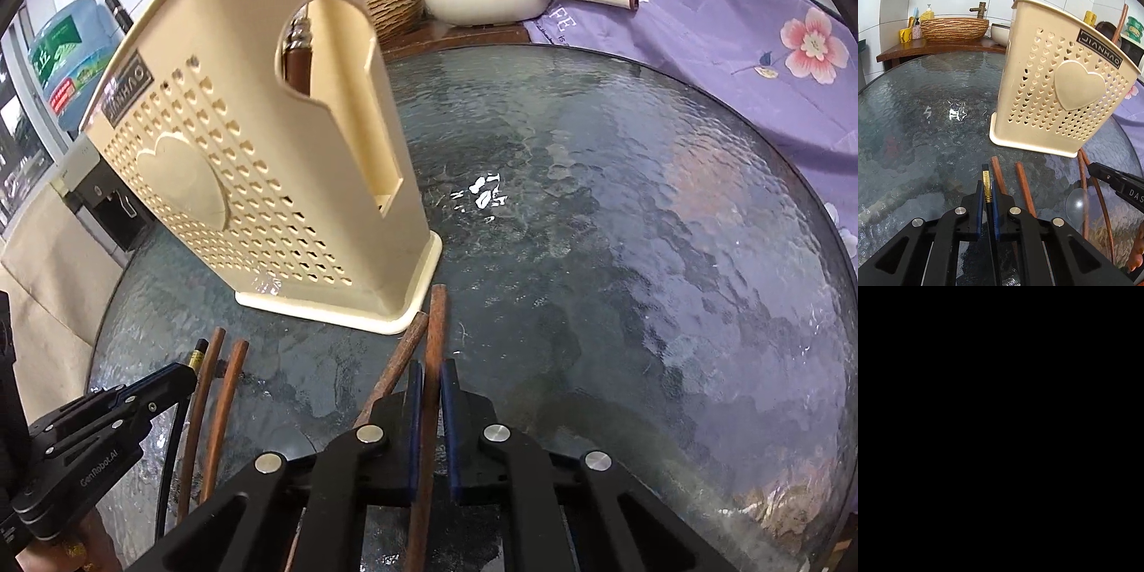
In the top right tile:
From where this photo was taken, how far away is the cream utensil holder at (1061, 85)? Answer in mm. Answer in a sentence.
In this image, the depth of the cream utensil holder at (1061, 85) is roughly 107 mm.
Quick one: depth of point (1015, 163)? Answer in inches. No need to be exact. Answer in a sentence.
In this image, the depth of point (1015, 163) is roughly 6 in.
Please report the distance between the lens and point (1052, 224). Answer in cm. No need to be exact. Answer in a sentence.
Measured from the camera, point (1052, 224) is 6 cm away.
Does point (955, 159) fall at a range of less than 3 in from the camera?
no
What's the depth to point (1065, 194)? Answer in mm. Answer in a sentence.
In this image, the depth of point (1065, 194) is roughly 150 mm.
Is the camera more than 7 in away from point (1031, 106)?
no
